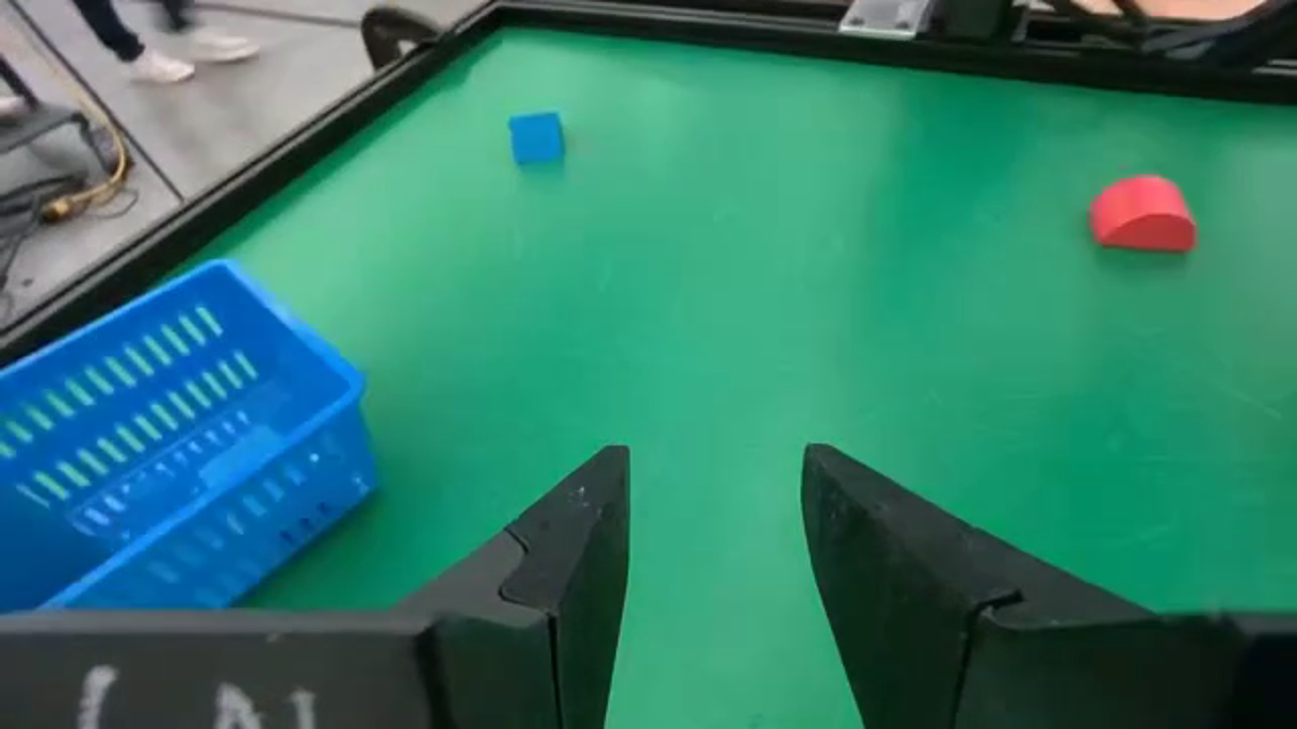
1. Moving a pointer rightward across the image, is the small blue cube @ column 536, row 138 reached after the red half-round block @ column 1146, row 213?
No
2. If I want to set a napkin beside the small blue cube @ column 536, row 138 on the side away from the red half-round block @ column 1146, row 213, which side of the small blue cube @ column 536, row 138 is that in the image, right or left?
Left
